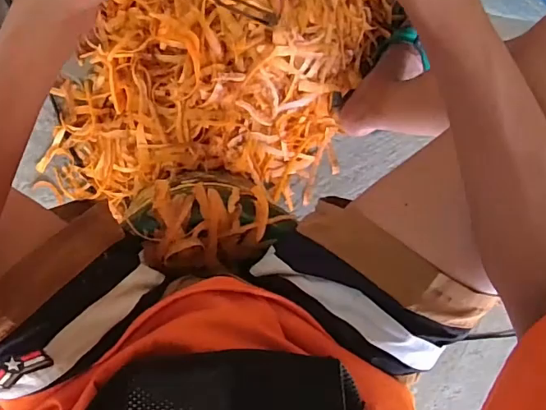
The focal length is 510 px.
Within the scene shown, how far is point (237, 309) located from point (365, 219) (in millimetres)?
133

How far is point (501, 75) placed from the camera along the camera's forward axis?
10.92 inches

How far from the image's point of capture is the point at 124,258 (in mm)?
450

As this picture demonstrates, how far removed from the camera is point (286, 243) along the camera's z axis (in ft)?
1.620

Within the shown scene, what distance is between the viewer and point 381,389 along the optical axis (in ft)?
1.340

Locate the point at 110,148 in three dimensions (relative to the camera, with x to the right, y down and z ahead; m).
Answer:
(-0.242, -0.085, 0.730)

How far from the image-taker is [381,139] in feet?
2.787

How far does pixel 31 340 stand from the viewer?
35.2cm

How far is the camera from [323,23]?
67.7 cm

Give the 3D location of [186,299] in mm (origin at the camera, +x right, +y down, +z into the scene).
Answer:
(-68, 77, 406)

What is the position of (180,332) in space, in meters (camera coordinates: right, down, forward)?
(-0.068, 0.099, 0.380)

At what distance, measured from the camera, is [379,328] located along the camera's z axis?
406 mm

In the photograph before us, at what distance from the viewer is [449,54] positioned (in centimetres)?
27.9
